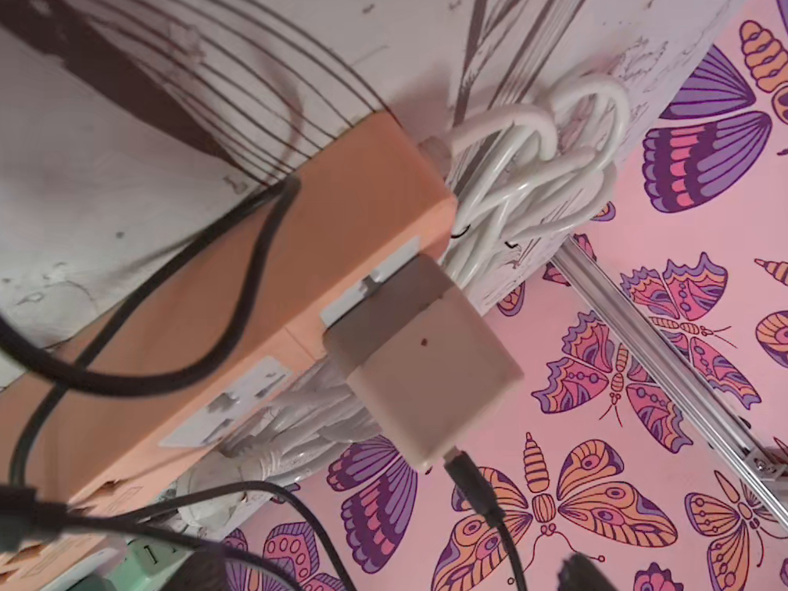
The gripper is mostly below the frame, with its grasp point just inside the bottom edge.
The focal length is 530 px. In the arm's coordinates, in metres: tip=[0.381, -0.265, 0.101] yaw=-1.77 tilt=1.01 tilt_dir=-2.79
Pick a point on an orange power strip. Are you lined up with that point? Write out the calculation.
Orange power strip: pixel (374, 208)
Going straight down, the gripper lands at: (139, 227)
Error right in the image ≈ 0.046 m
Error up in the image ≈ -0.017 m (as if seen from straight overhead; perspective puts the point's pixel above the landing spot)
Image right, in the arm's axes = (cos(yaw), sin(yaw)) = (cos(-1.77), sin(-1.77)) = (-0.198, -0.980)
Image up, in the arm's axes = (-sin(yaw), cos(yaw)) = (0.980, -0.198)
Move = error right × image right + error up × image up = 0.046 × (-0.198, -0.980) + (-0.017) × (0.980, -0.198) = (-0.026, -0.042) m
New position = tip + move = (0.381, -0.265) + (-0.026, -0.042) = (0.355, -0.307) m
Length of the move = √((-0.026)² + (-0.042)²) = 0.049 m
Lined up (within 0.02 m)? 0.049 ≥ 0.02, so no
